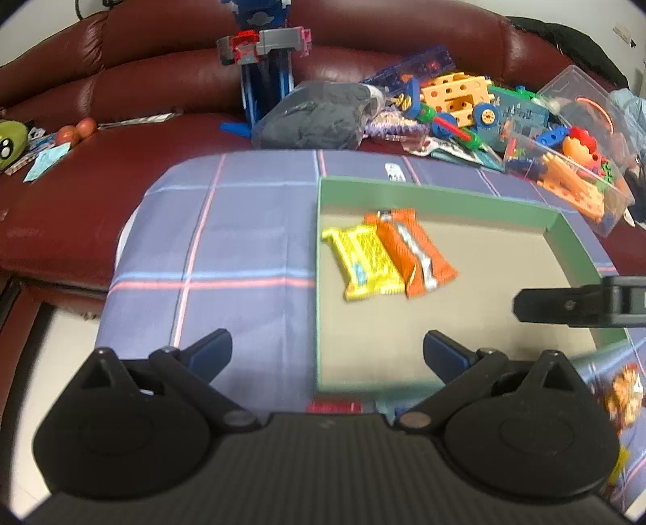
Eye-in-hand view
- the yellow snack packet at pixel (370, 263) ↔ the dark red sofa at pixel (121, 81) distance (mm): 1055
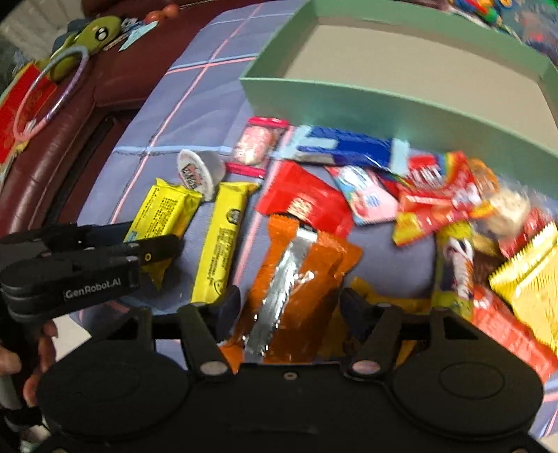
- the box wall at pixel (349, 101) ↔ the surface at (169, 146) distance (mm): 194
